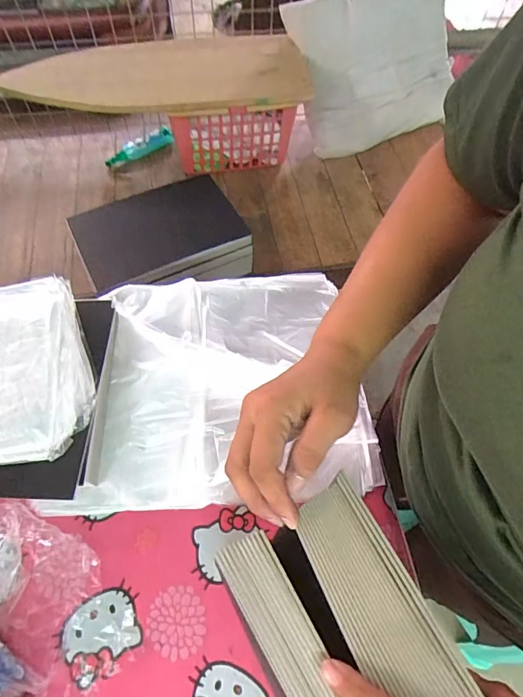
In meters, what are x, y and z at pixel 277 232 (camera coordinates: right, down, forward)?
(0.045, -0.323, 1.201)

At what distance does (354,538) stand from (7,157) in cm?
144.4

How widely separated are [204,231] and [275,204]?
0.307 metres

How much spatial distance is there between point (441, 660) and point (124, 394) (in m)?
0.451

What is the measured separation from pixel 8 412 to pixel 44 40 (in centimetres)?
108.8

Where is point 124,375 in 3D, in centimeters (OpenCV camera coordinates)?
(-18.7, 3.7, 59.1)

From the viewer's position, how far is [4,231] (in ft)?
3.760

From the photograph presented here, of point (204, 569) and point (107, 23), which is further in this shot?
point (107, 23)

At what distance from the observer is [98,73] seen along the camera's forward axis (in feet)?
3.451

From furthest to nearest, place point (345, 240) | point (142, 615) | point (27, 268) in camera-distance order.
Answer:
1. point (345, 240)
2. point (27, 268)
3. point (142, 615)

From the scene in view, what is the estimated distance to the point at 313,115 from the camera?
133.3 cm

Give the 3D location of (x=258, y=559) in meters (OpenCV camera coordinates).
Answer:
(-0.002, 0.135, 0.277)

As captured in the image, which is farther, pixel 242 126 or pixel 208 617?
pixel 242 126

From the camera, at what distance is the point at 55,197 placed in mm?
1185

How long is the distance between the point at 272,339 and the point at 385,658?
16.94 inches

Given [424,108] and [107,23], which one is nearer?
[107,23]

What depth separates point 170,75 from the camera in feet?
3.714

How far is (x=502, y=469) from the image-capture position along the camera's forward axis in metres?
0.223

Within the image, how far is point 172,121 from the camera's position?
109.1 cm

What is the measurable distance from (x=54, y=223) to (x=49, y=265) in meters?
0.135

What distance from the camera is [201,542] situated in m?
0.507

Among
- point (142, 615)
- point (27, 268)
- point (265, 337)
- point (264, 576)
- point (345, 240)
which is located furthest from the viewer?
point (345, 240)

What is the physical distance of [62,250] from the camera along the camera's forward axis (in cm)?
109.2
